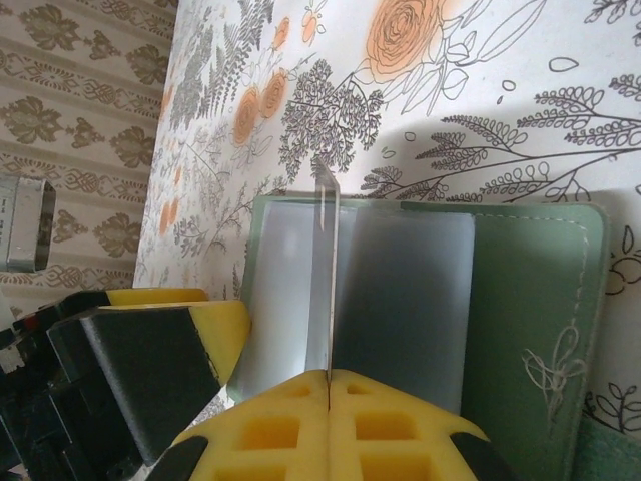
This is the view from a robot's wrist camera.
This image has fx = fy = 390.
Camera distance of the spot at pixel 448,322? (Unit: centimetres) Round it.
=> The spot at pixel 448,322 sits 10 cm from the camera.
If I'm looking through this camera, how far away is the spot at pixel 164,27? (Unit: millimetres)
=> From where the picture was taken, the spot at pixel 164,27 is about 652 mm away.
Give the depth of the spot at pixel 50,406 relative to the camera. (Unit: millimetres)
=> The depth of the spot at pixel 50,406 is 144 mm.
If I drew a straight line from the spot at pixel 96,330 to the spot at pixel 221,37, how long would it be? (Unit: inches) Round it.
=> In the real scene, the spot at pixel 96,330 and the spot at pixel 221,37 are separated by 12 in, point to point.
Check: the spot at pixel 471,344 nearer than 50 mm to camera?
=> No.
